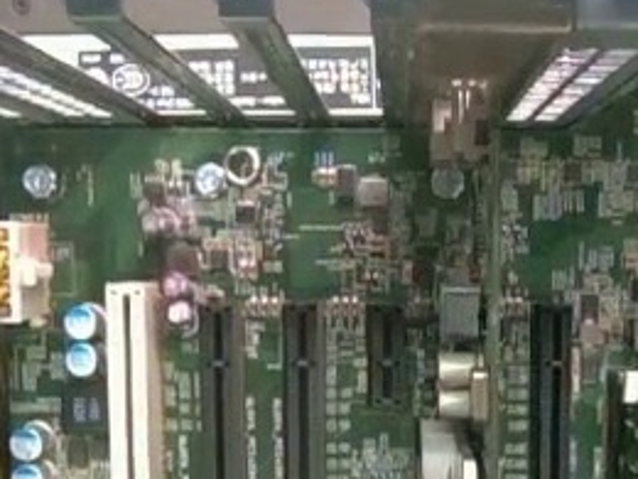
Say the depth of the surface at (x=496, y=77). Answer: 170 mm.
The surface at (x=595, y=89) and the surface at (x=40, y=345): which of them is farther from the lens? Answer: The surface at (x=40, y=345).
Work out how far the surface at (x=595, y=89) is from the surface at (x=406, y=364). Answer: 87 mm.
